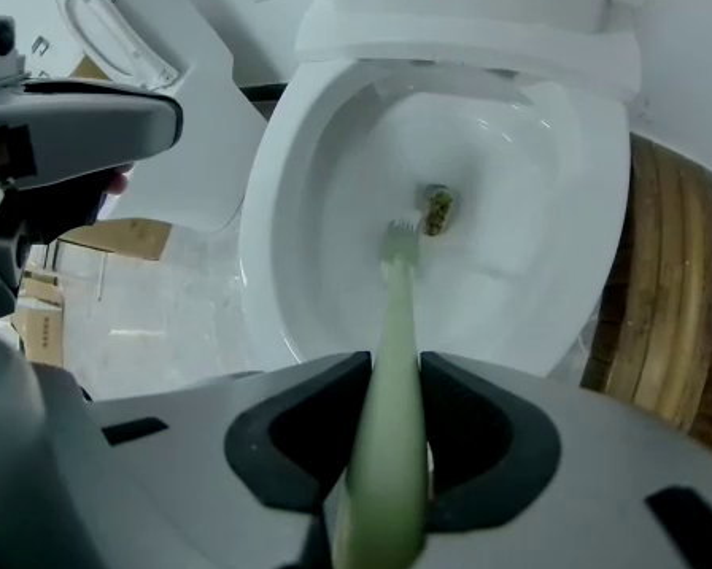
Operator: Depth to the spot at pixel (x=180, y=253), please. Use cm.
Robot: about 93.2 cm
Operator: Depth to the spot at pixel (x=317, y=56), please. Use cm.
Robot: about 22.6 cm
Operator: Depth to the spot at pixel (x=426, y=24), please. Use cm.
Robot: about 15.0 cm
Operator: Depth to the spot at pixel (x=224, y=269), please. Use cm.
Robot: about 82.7 cm
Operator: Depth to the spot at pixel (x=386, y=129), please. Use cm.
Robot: about 32.4 cm
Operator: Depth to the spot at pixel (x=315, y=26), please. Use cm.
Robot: about 19.9 cm
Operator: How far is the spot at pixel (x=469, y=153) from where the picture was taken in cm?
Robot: about 31.0 cm
